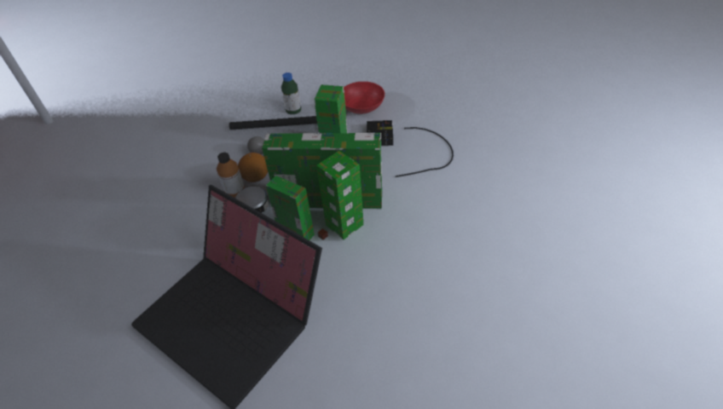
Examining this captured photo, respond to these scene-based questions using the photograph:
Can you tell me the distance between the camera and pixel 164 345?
3.475 ft

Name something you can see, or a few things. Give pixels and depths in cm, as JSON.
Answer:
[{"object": "bottle", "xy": [229, 175], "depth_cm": 130.5}, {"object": "box", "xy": [331, 109], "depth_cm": 134.1}, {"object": "ball", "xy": [256, 145], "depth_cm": 143.8}, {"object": "can", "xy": [254, 198], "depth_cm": 131.1}]

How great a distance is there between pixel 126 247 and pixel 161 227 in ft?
0.32

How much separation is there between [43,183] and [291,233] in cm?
89.7

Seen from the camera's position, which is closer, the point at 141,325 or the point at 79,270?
the point at 141,325

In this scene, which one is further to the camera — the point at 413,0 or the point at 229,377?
the point at 413,0

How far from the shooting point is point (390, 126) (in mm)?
1495

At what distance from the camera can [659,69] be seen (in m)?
1.68

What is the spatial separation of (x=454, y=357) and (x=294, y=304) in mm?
353

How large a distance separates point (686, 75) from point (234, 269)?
156.7cm

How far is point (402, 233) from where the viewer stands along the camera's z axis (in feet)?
4.10

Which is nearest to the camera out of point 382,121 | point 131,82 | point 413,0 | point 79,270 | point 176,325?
point 176,325

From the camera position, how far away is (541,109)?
1561 mm

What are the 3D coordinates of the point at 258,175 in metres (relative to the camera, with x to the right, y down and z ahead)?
(-0.282, -0.078, 1.361)

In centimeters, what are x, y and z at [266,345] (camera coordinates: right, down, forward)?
(-20.0, 29.7, 104.6)

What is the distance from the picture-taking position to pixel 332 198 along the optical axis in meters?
1.15

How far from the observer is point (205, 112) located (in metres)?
1.64

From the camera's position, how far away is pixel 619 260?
116.3 centimetres
